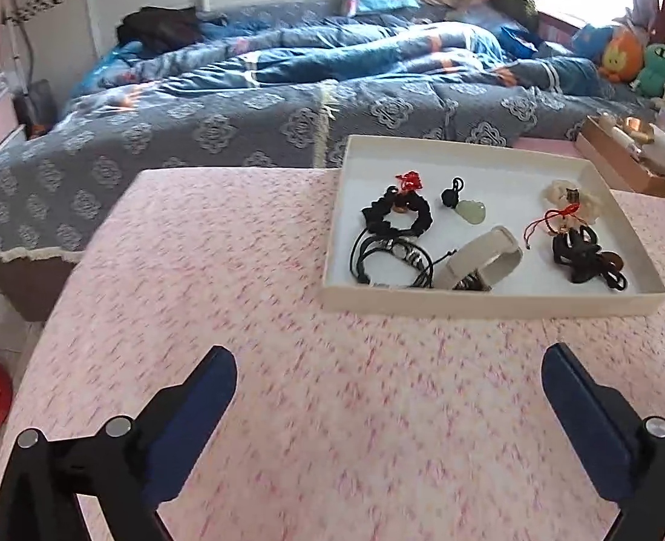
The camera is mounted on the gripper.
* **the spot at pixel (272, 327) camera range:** 300mm
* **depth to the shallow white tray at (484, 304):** 279mm
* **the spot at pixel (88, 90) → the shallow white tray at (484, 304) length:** 1890mm
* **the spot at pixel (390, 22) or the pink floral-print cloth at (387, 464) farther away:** the spot at pixel (390, 22)
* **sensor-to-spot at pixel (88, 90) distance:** 1349mm
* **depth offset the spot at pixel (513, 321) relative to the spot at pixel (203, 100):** -427mm
